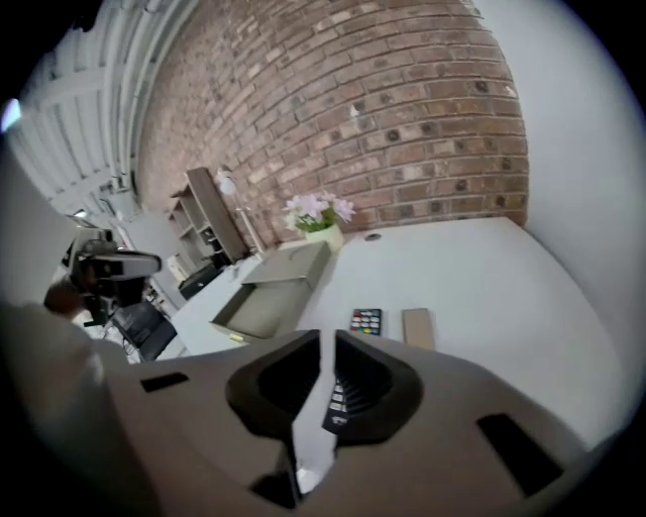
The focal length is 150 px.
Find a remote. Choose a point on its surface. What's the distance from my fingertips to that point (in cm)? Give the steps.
Where the fingertips would meet: pixel (317, 329), depth ≈ 10.7 cm
Remote: pixel (364, 321), depth ≈ 22.6 cm
Ahead = object depth - fingertip depth = 22.6 - 10.7 = 11.9 cm
Right of the fingertips ≈ 6.7 cm
Down from the fingertips ≈ 4.7 cm
Straight-line distance = √(ahead² + right² + down²) = √(11.9² + 6.7² + 4.7²) = 14.4 cm
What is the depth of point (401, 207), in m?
0.469
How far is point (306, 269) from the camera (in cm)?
36.1
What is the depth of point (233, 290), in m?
0.506
